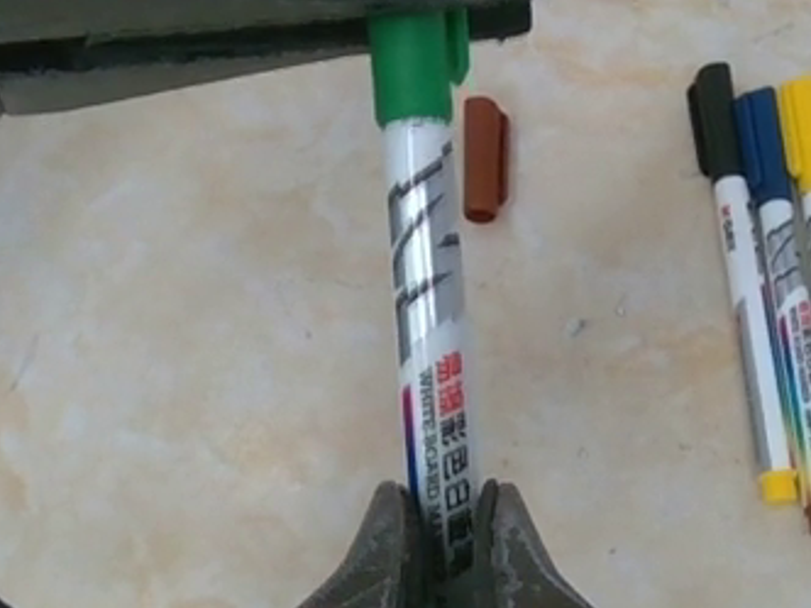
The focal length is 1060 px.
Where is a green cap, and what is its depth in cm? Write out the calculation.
Position in the image: (421, 37)
Endpoints: (417, 14), (425, 116)
Span in pixels = sqrt((425 - 417)^2 + (116 - 14)^2) = 102 px
True span ≈ 1.4 cm
Distance from the camera = focal length * true span / span in pixels = 1060 * 1.4 / 102 = 14.5 cm
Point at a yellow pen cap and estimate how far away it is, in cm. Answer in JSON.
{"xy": [809, 152], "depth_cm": 31.7}
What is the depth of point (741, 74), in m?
0.342
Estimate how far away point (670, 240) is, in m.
0.324
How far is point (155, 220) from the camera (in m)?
0.356
